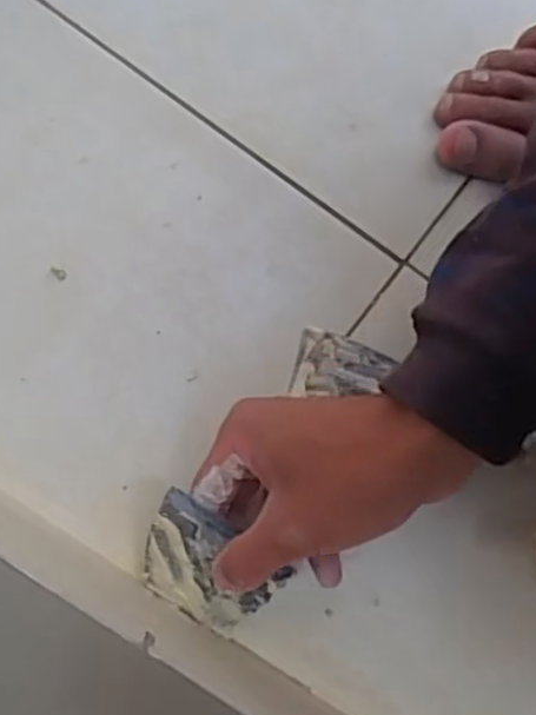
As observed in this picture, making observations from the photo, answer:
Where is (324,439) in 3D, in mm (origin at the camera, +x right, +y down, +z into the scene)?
(22, 34, 342)

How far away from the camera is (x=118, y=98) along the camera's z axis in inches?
18.09

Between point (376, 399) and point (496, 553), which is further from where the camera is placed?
point (496, 553)

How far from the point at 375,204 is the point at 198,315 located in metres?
0.12

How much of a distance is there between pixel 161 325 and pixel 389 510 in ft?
0.55

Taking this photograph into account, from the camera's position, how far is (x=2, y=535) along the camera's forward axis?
416 millimetres

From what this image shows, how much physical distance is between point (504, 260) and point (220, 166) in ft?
0.63

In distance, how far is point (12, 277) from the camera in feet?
1.43

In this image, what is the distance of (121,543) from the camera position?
423 millimetres

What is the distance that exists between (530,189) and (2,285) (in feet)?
0.90

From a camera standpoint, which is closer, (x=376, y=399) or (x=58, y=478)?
(x=376, y=399)

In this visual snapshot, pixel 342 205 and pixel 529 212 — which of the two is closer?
pixel 529 212

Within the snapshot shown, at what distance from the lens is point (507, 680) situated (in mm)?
445

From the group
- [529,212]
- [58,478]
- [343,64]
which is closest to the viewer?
[529,212]

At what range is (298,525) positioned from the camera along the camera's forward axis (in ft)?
1.12

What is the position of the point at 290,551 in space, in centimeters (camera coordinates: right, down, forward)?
(0.8, 8.3, 35.0)

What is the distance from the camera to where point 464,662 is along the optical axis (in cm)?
44.2

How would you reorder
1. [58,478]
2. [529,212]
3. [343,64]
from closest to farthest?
[529,212] → [58,478] → [343,64]

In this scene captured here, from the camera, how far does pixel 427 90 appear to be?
478mm

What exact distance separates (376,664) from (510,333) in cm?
20.5

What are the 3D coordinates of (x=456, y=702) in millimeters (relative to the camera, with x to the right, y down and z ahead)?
(93, 177, 439)

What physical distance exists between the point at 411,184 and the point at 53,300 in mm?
216

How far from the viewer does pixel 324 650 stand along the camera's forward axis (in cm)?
43.0
